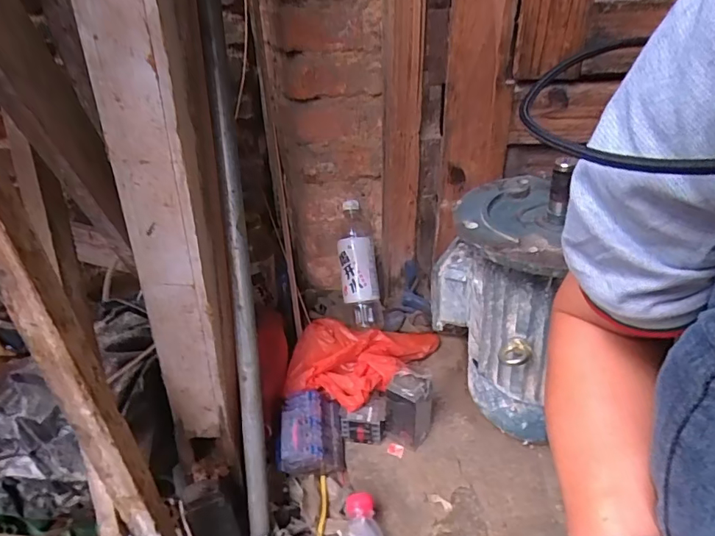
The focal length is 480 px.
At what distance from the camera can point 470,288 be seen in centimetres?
63.5

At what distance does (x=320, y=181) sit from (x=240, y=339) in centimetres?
35.8

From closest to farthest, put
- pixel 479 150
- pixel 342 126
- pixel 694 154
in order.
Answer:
pixel 694 154
pixel 479 150
pixel 342 126

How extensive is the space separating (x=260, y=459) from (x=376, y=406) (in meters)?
0.180

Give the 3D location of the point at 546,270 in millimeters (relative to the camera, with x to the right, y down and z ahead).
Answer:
(187, 3, 481)

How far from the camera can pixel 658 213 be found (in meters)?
0.235

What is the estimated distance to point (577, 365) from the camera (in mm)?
344

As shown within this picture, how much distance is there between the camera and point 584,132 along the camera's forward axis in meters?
0.638

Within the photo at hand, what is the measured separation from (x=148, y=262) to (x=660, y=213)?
0.411m

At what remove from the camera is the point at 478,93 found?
633 millimetres

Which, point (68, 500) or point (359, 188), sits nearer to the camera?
point (68, 500)

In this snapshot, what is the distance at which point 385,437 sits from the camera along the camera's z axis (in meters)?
0.685

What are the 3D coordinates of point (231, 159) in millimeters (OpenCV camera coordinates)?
(-141, -121, 541)

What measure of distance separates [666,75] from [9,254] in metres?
0.385

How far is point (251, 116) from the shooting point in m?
0.924

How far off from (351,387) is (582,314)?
0.415 m

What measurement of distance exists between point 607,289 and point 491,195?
364 mm

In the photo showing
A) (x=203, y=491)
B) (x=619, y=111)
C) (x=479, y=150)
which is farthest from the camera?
(x=479, y=150)

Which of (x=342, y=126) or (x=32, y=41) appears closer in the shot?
(x=32, y=41)

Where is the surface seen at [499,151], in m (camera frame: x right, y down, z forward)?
(0.196, -0.162, 0.672)

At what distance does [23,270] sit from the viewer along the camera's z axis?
327mm

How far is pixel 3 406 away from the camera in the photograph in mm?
526

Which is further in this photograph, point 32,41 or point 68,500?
point 68,500
